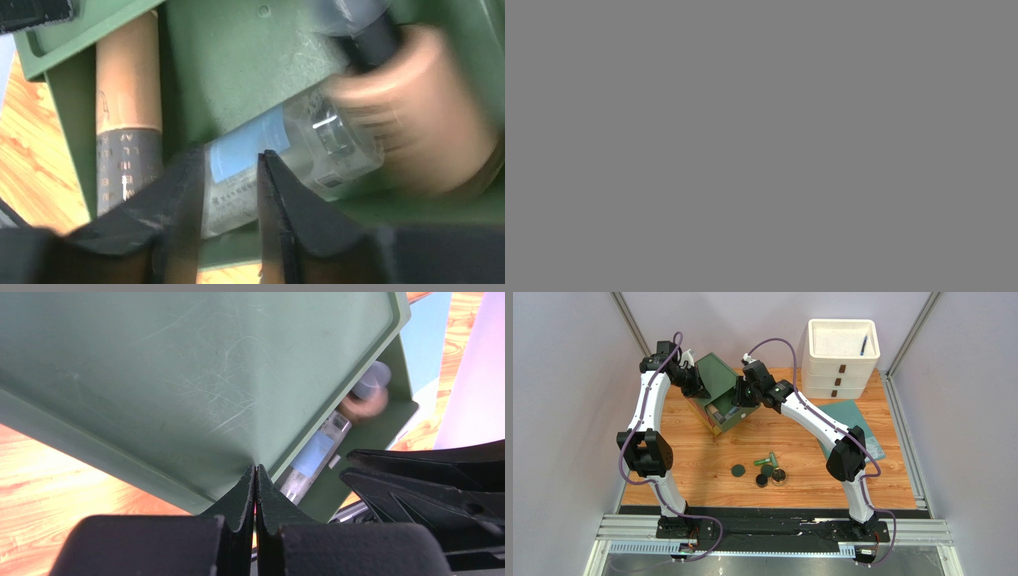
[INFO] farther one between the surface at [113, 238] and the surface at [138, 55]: the surface at [138, 55]
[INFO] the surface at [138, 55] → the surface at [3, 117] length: 17.5 inches
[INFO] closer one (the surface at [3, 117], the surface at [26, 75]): the surface at [26, 75]
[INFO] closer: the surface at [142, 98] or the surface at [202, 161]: the surface at [202, 161]
